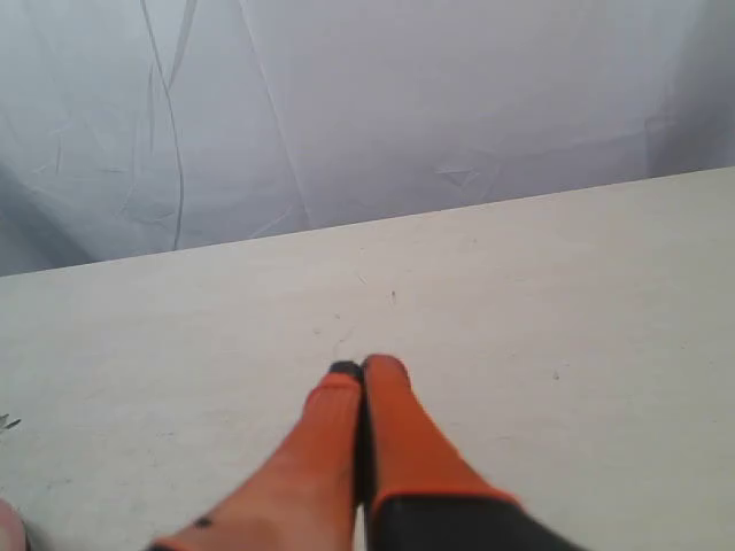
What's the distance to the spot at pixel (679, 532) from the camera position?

I'd say 29.3 cm.

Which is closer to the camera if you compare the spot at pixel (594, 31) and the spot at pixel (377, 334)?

The spot at pixel (377, 334), I think.

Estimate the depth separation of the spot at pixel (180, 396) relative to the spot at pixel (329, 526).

41.9 cm behind.

